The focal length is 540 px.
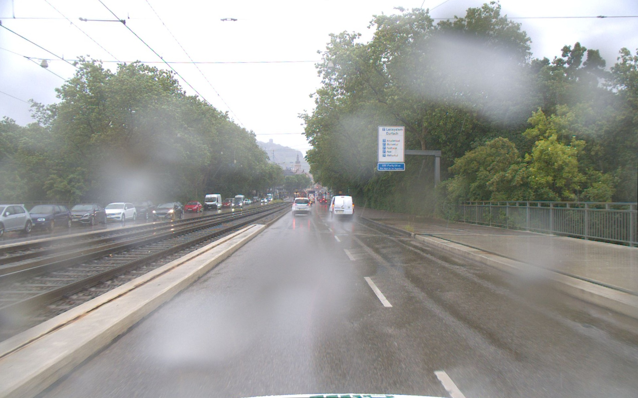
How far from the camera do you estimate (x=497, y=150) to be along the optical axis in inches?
1026

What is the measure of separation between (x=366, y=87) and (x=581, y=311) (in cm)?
3392

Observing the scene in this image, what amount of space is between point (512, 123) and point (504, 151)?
25.5ft

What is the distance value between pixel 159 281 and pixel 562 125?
82.5 feet

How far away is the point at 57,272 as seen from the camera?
10.6 meters

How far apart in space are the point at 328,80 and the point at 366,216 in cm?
1044

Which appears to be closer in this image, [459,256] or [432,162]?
[459,256]

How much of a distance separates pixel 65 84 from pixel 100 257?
48.9 meters

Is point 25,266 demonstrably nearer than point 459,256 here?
Yes

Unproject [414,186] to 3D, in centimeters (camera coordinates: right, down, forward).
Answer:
(694, -71, 4134)

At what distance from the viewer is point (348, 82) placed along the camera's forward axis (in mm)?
40674

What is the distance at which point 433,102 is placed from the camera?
123 ft

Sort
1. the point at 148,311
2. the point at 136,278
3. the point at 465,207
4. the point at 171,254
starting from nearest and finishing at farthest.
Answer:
1. the point at 148,311
2. the point at 136,278
3. the point at 171,254
4. the point at 465,207

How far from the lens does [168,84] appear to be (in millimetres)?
68448

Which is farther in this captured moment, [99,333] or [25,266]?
[25,266]

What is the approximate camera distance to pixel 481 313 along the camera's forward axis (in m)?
7.33

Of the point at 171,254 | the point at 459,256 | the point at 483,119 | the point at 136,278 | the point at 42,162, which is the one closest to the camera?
the point at 136,278

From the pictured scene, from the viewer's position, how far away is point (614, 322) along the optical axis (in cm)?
699

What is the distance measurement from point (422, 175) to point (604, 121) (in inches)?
631

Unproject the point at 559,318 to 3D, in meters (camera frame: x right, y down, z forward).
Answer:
(3.13, 1.57, 7.15)

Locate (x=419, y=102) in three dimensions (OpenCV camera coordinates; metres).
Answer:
(6.73, -6.28, 37.94)

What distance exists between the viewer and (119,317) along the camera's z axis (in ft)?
20.0

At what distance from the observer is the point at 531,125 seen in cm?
3210
